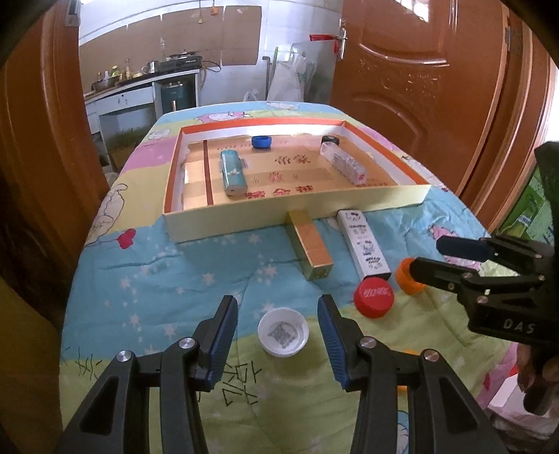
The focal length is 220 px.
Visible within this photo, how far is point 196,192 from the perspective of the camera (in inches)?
8.91

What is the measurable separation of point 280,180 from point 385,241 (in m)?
0.133

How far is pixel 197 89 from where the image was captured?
1307 mm

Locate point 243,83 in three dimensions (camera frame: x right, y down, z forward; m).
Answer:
(-0.330, -1.338, 1.715)

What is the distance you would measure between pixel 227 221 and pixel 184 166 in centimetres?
14.2

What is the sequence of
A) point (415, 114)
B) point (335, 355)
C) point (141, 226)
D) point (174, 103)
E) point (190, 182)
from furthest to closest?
point (174, 103), point (415, 114), point (190, 182), point (141, 226), point (335, 355)

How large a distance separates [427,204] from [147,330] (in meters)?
0.342

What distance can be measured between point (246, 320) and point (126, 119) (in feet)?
6.971

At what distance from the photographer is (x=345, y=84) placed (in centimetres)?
88.4

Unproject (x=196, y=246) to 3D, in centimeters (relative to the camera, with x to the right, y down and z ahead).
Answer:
(-6.9, 1.6, 17.4)

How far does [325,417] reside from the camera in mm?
89

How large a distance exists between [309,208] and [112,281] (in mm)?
183

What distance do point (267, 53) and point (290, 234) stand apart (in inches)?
86.23

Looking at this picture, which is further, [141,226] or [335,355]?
[141,226]

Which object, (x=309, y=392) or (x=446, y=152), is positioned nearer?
(x=309, y=392)

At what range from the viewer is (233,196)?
22.5 cm

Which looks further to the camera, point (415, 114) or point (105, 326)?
point (415, 114)

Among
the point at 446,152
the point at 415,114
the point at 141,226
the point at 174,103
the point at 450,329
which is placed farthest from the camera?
the point at 174,103

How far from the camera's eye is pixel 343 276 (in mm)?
165

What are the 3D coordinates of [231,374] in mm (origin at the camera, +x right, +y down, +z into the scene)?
(-29, 86, 106)

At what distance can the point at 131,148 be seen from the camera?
1.415m

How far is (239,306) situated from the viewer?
141mm

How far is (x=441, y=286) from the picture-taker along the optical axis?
0.113 meters
